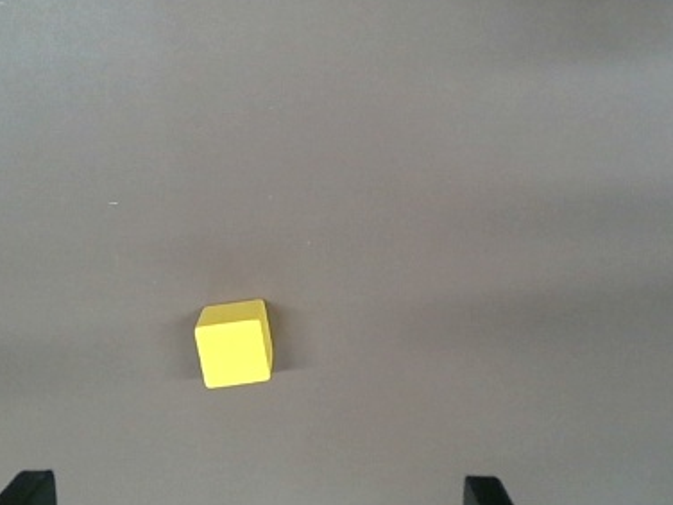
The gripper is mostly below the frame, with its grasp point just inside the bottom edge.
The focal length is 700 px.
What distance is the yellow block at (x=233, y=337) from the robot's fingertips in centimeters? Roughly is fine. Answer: 34 cm
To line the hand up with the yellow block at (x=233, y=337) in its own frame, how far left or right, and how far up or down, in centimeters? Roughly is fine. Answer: left 4 cm / down 5 cm
